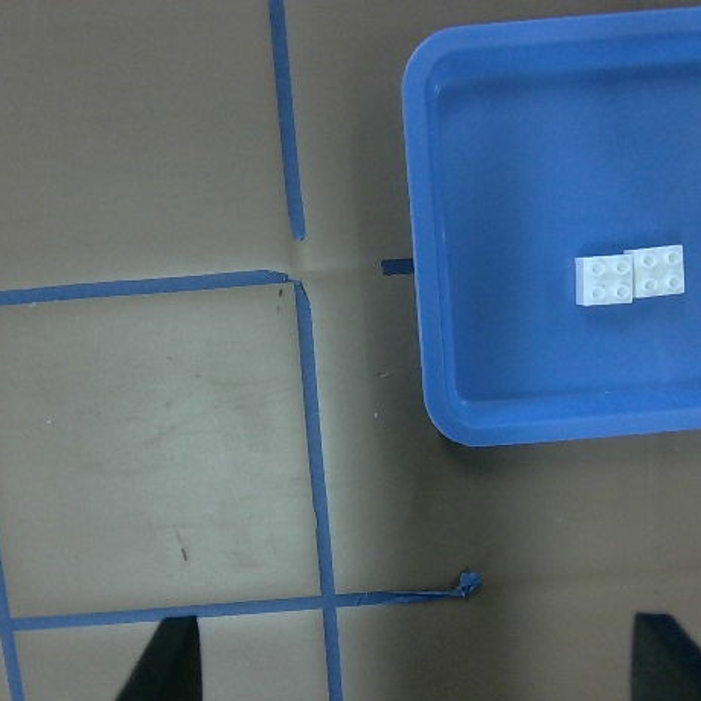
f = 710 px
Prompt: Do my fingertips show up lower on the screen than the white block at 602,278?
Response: Yes.

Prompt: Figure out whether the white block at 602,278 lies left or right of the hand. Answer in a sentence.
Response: The lateral correction needed for the white block at 602,278 is to the right.

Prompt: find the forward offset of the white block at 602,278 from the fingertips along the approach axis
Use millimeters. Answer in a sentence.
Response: Along where the gripper points, the separation between its tips and the white block at 602,278 is 319mm.

